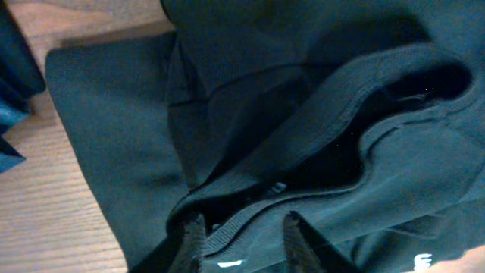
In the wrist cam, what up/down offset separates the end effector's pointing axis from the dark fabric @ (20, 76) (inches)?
up 1.8

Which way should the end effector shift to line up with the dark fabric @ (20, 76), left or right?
left

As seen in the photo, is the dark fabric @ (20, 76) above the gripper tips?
yes

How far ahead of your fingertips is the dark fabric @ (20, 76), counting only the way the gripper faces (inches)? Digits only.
2.2

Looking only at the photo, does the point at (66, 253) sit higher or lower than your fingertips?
lower

